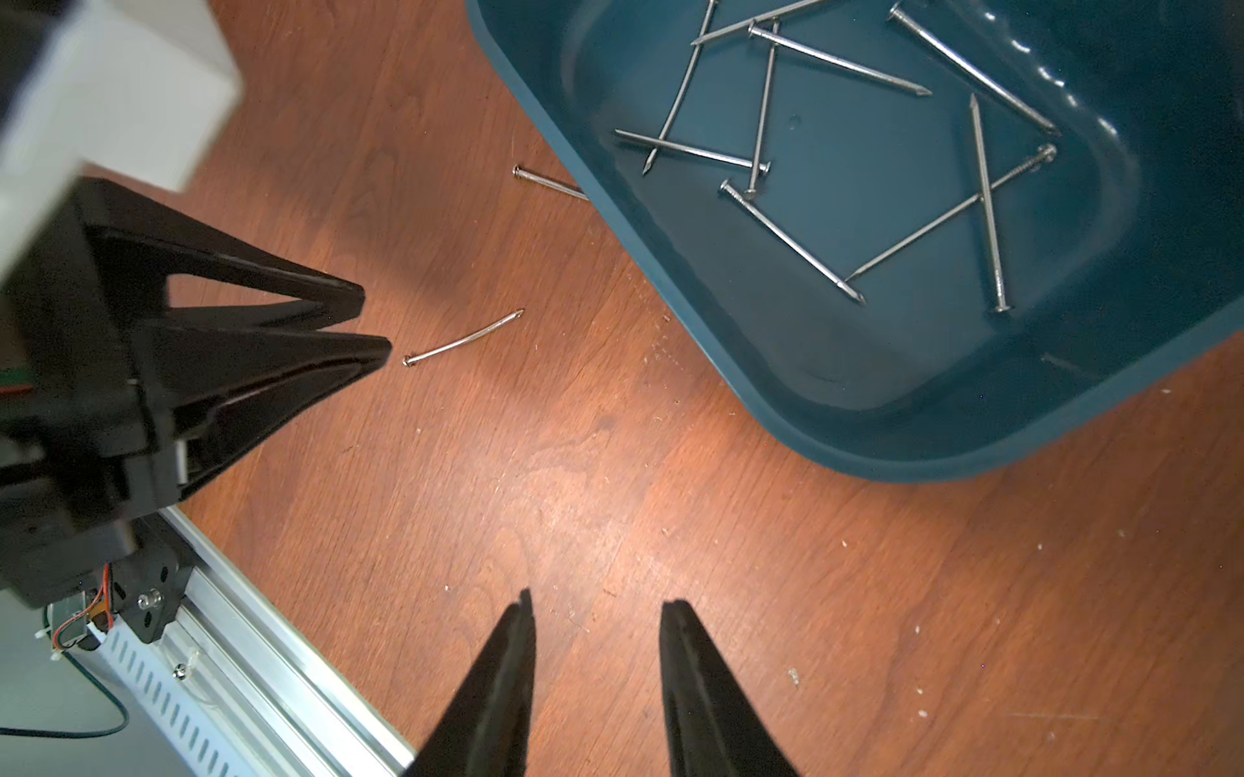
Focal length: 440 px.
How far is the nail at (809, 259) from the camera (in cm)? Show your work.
Real size ~ 7.4 cm
Opposite edges: (722, 184), (862, 304)
Size in pixels = sqrt((862 - 722)**2 + (304 - 184)**2) = 184 px
Distance from the camera = focal length * real size / size in pixels = 440 * 7.4 / 184 = 17.7 cm
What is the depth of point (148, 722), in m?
0.304
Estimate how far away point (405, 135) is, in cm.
24.3
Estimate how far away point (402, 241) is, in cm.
24.4
